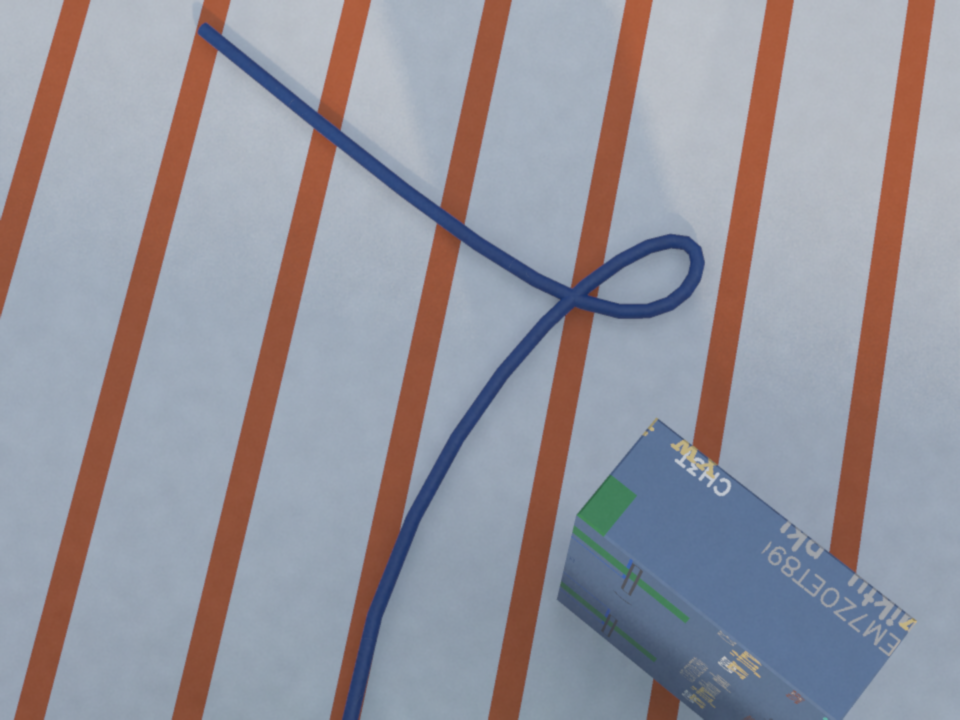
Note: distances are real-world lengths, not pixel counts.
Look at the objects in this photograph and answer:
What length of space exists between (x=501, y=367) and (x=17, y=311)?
0.20 m

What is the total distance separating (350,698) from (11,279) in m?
0.23

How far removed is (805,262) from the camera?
0.72 m

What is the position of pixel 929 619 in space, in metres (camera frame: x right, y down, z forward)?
(0.176, 0.101, 0.681)

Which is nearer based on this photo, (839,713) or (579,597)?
(839,713)

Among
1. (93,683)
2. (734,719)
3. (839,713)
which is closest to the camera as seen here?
(839,713)

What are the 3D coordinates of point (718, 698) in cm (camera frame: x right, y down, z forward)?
(8.3, 11.7, 60.5)

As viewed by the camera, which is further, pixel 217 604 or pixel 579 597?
pixel 217 604

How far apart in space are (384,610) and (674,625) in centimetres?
16.4

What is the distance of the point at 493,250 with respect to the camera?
71.8 cm

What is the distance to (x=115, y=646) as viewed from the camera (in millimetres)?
681

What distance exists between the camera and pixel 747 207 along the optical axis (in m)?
0.73

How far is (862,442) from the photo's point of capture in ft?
2.30

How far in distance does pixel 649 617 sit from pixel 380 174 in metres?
0.25

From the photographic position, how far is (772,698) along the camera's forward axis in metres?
0.53

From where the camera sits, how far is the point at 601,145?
73.7 cm

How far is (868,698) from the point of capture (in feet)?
2.21
